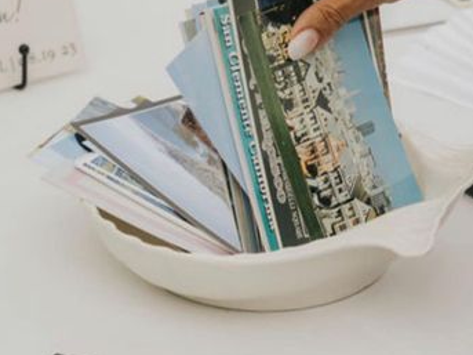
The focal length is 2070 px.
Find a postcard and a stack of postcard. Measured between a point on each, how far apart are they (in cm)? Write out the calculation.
Postcard: at (324, 113), depth ≈ 106.2 cm
Stack of postcard: at (246, 133), depth ≈ 105.7 cm
Difference in the image plane ≈ 4.2 cm
Depth difference = 106.2 − 105.7 = 0.5 cm
Total distance = √(difference in the image plane² + depth difference²) = √(4.2² + 0.5²) = 4.2 cm
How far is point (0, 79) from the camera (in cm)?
127.9
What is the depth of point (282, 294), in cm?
102.7
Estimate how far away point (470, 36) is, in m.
1.293
